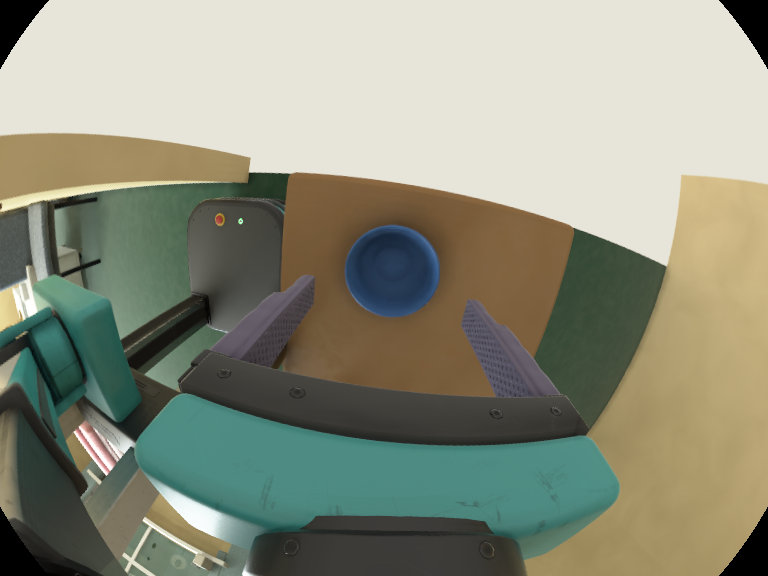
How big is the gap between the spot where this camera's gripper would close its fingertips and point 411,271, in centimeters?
12.3

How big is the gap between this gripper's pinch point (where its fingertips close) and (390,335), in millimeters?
163

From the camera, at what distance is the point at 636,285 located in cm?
110.4

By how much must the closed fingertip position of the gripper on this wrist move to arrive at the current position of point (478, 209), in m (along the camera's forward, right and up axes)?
(0.095, 0.111, 0.107)

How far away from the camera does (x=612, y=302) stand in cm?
114.8

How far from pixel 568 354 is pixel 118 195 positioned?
303.0 cm

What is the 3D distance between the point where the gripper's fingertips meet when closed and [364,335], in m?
0.168

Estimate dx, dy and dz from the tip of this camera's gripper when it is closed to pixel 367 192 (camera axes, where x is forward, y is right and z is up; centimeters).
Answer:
(9.5, -2.5, 12.5)

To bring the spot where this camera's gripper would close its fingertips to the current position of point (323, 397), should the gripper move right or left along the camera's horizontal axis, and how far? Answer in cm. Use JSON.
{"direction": "left", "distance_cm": 2.2}

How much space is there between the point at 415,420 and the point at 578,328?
158.6 cm

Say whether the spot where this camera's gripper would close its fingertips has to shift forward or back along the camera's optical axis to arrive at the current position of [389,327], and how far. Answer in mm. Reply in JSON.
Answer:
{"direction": "forward", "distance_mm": 150}

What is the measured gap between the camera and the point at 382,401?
0.071 metres

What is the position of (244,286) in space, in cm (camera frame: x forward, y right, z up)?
(92.4, -53.3, 0.6)

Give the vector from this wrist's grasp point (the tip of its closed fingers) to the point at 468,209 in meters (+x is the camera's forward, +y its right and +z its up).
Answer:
(0.096, 0.098, 0.106)

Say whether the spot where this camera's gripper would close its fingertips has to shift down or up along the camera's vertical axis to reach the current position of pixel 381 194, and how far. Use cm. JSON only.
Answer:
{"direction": "up", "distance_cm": 12.2}

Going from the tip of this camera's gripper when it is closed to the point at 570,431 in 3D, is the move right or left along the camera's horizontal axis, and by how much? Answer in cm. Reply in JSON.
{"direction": "right", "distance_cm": 5.3}

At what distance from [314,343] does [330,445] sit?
0.335m

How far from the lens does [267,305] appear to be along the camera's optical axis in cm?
13.9

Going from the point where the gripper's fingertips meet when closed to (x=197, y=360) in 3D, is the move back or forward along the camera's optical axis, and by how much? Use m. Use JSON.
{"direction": "back", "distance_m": 0.127}

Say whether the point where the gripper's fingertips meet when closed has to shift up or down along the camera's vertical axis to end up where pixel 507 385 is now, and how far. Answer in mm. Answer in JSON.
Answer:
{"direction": "down", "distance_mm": 38}
